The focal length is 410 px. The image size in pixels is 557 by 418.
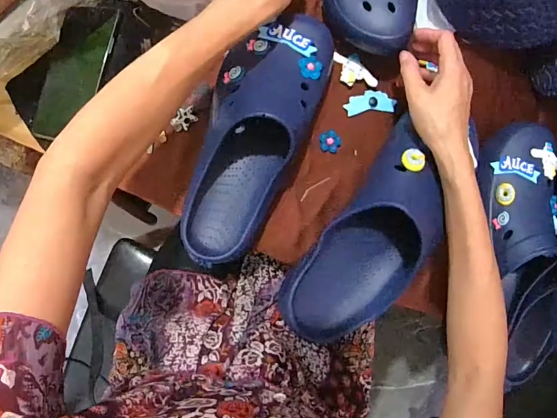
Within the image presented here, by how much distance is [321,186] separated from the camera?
463mm

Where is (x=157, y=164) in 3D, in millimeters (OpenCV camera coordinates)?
(-136, -50, 446)

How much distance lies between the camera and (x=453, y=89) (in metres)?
0.357

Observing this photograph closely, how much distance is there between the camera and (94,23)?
464 mm

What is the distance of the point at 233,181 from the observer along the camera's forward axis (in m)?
0.429

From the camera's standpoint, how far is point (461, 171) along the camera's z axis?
1.170 ft

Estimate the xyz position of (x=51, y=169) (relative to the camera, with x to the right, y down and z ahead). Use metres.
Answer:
(-0.154, -0.025, 0.248)

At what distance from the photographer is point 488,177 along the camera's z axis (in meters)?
0.438

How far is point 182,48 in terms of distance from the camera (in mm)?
303

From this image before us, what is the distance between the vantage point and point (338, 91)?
45.9cm

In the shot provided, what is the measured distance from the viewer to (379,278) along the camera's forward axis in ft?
1.452

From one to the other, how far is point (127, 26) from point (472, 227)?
421 millimetres

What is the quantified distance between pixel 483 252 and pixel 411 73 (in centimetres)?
18.8

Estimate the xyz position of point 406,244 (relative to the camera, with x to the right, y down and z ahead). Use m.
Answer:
(0.146, 0.041, 0.447)
